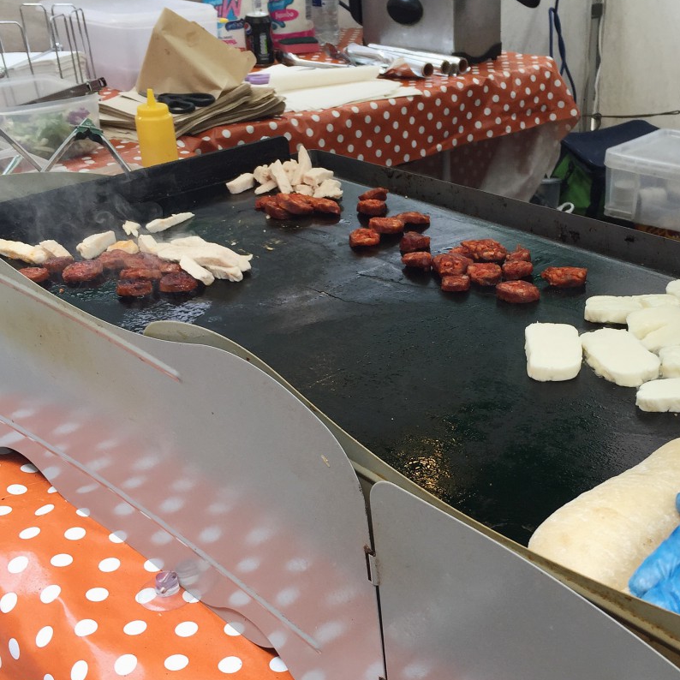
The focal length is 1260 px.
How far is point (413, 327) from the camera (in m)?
1.418
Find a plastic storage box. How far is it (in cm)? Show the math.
Position in the image: (127, 29)
Edge pixels: (50, 11), (215, 14)
Apparent size = sqrt((215 - 50)**2 + (14 - 11)**2) = 165 px
Actual size ~ 28.1 cm
Distance = focal length * actual size / apparent size = 1260 * 28.1 / 165 = 214.6 cm
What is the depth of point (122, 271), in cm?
150.4
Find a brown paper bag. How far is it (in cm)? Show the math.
Position in the image: (190, 59)
Edge pixels: (146, 51), (251, 70)
Apparent size = sqrt((251 - 146)**2 + (70 - 51)**2) = 107 px
Actual size ~ 16.6 cm
Distance = focal length * actual size / apparent size = 1260 * 16.6 / 107 = 195.5 cm
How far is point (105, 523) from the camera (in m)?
1.240
